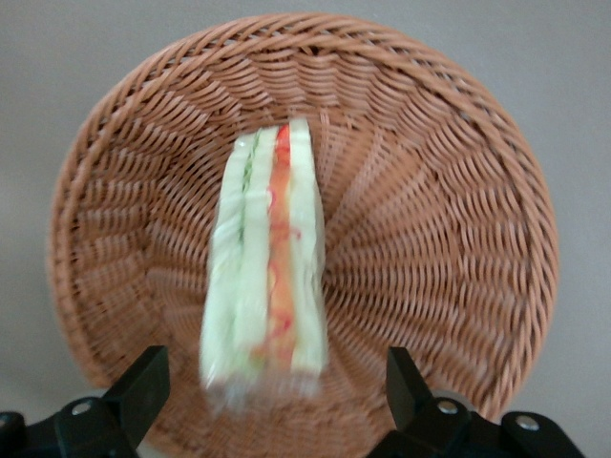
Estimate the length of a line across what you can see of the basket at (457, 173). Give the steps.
Actual size ≈ 28.0 cm
Opposite edges: (51, 235), (557, 235)
Size in the image = 557 − 51 = 506 px
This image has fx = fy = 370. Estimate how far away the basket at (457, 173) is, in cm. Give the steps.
Distance = focal length × actual size ÷ size in the image = 370 × 28.0 ÷ 506 = 20.5 cm
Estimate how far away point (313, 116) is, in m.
0.23
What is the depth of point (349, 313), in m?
0.26
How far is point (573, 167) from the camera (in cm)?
23.7
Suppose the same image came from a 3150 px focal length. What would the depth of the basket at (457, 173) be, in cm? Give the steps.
Distance = focal length × actual size ÷ size in the image = 3150 × 28.0 ÷ 506 = 174.3 cm
